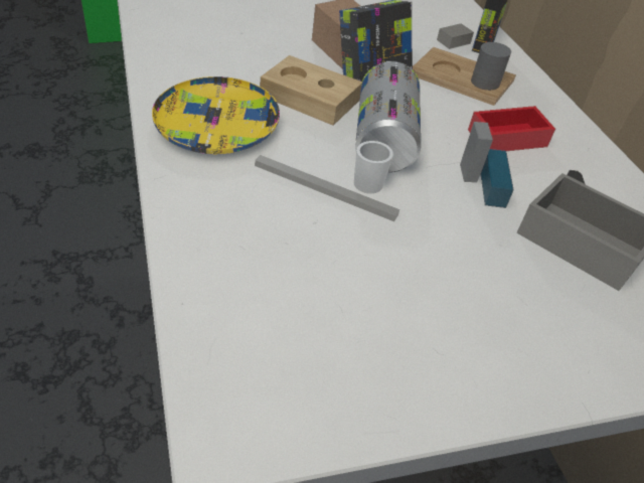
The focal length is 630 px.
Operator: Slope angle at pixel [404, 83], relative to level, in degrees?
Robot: 18
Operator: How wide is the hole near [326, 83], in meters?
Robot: 0.020
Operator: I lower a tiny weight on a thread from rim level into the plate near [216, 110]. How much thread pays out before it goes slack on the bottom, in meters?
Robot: 0.016
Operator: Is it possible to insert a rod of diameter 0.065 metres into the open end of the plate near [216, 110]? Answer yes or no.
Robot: yes
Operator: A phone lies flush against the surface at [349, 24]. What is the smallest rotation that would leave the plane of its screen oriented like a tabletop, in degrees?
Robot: 90
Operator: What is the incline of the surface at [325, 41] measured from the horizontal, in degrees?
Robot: 90
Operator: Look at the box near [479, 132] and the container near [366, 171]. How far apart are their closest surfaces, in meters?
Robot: 0.084
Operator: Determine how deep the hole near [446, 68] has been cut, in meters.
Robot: 0.005
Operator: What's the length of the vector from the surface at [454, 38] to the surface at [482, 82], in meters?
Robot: 0.115
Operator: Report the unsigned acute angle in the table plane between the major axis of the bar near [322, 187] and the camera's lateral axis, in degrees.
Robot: 27
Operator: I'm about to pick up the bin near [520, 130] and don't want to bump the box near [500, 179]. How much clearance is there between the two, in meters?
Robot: 0.026
